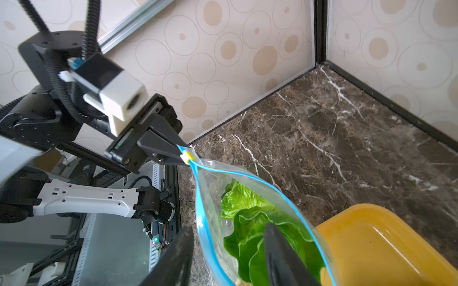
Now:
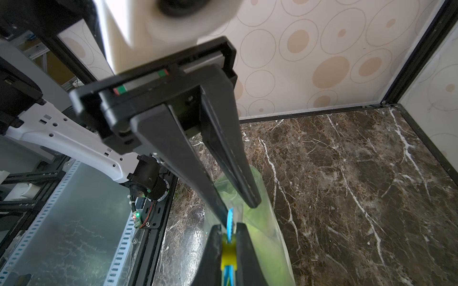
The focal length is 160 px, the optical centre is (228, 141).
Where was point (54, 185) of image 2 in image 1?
[77, 253]
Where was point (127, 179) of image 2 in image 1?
[134, 210]
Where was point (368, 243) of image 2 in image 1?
[332, 172]
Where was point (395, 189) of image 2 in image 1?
[339, 124]
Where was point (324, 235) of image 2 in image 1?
[300, 182]
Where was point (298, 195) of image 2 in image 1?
[273, 162]
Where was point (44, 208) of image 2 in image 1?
[75, 276]
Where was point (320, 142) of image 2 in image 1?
[278, 115]
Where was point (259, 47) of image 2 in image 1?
[202, 66]
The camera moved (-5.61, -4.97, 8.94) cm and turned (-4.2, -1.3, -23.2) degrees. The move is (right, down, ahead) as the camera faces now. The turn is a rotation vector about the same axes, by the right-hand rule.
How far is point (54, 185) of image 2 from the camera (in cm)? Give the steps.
Same point in image 1: (77, 253)
Lens distortion: small, but non-square pixels can throw off triangulation
Depth by eye: about 62.5 cm
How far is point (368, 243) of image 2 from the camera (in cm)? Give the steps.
Same point in image 1: (332, 172)
Lens distortion: small, but non-square pixels can throw off triangulation
Depth by eye: about 33.7 cm
